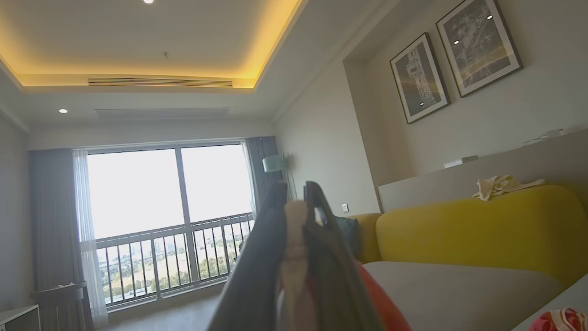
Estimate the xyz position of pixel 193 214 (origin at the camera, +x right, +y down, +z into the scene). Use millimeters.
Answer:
(-1240, 598, 3504)

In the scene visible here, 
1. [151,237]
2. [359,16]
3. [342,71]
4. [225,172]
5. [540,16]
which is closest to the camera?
[540,16]

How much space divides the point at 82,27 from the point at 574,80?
10.322 feet

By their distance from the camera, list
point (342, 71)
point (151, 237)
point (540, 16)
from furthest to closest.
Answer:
point (151, 237) > point (342, 71) > point (540, 16)

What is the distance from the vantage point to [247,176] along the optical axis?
384.6 centimetres

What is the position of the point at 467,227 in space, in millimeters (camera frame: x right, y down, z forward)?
(837, 302, 1323)

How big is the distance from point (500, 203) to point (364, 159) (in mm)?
1250

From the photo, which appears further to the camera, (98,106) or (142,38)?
(98,106)

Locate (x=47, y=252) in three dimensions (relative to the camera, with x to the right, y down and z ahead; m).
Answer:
(-2.320, 0.823, 2.631)

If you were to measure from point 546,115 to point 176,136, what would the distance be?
342.9 centimetres

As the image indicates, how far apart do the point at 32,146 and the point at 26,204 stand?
604mm

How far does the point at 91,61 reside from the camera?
240.3cm

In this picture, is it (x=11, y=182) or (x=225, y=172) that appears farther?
(x=225, y=172)

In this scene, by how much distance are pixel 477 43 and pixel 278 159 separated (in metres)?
2.477

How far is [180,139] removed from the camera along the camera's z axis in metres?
3.429

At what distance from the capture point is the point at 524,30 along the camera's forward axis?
4.837 feet

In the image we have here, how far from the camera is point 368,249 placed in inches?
76.43

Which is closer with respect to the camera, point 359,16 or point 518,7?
point 518,7

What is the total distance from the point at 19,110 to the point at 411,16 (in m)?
3.670

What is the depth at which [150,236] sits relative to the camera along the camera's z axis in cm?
324.9

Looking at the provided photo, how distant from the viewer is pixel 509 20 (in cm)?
153.3

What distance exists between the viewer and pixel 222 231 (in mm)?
3579

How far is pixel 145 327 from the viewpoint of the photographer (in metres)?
2.603
